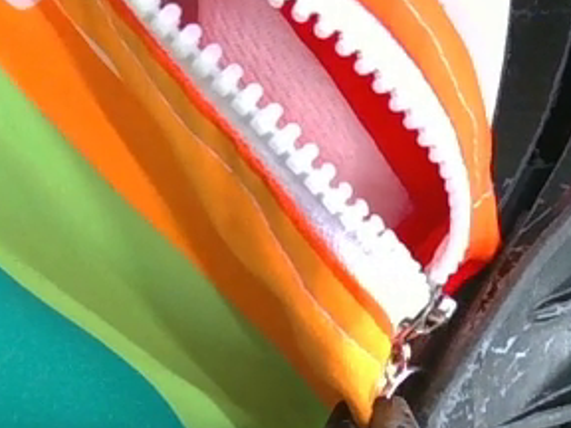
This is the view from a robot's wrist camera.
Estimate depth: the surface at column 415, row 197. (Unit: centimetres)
13.7 centimeters

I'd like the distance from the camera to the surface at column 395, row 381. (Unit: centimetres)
15.2 centimeters

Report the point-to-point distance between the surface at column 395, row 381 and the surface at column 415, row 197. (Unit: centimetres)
3.6 centimeters

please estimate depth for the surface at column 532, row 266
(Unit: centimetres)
15.6 centimeters

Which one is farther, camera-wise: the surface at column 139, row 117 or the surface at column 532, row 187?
the surface at column 532, row 187

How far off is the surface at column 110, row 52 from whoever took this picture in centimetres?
14.2 centimeters

